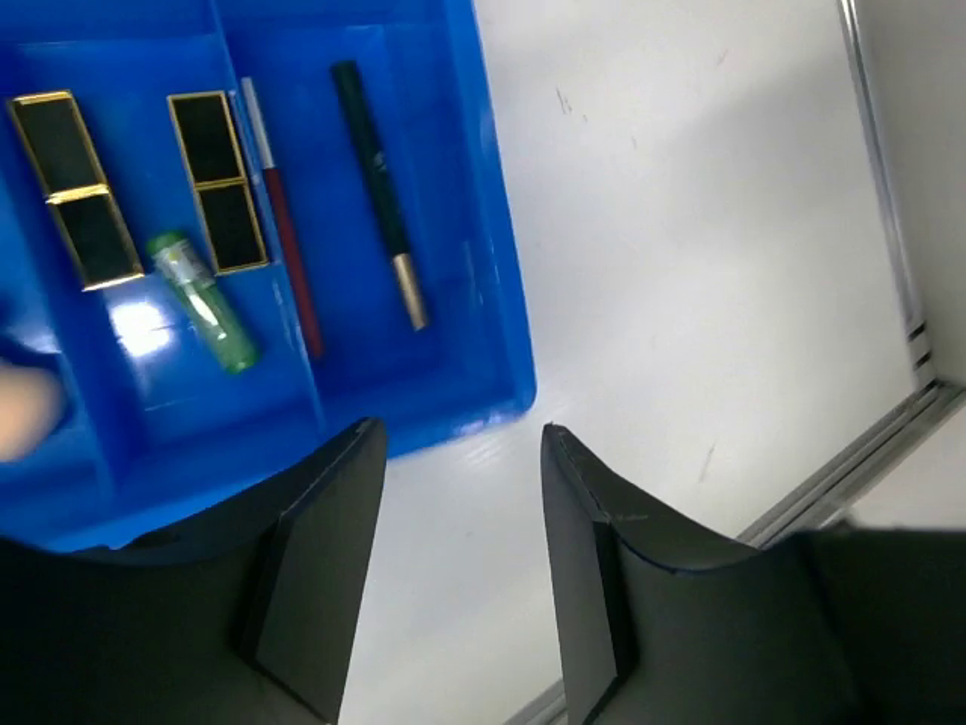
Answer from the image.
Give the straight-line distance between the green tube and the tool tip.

Approx. 168 millimeters.

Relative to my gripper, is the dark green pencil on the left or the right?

Left.

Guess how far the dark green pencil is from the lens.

Approx. 292 millimeters.

